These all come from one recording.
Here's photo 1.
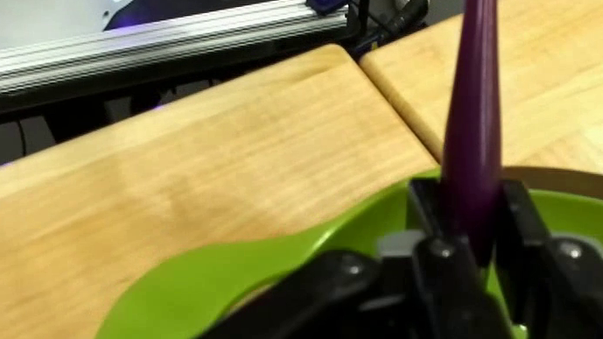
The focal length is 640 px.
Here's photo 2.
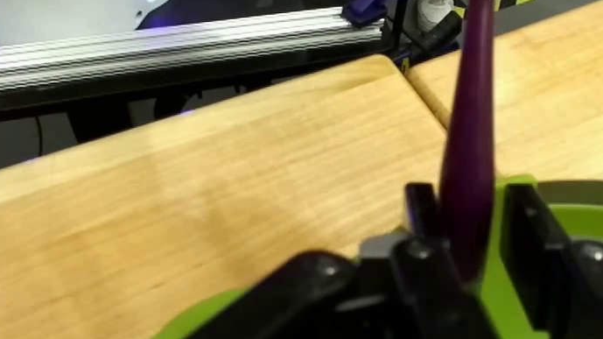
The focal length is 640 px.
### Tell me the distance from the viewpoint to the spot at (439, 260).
roughly 4.8 inches

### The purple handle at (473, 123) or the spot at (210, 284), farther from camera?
the spot at (210, 284)

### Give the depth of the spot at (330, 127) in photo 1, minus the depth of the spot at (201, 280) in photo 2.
2.3 inches

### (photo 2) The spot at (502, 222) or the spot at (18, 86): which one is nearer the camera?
the spot at (502, 222)

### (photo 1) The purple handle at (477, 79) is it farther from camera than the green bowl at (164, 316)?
no

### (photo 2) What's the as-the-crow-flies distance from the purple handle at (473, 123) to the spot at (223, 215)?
roughly 5.7 inches

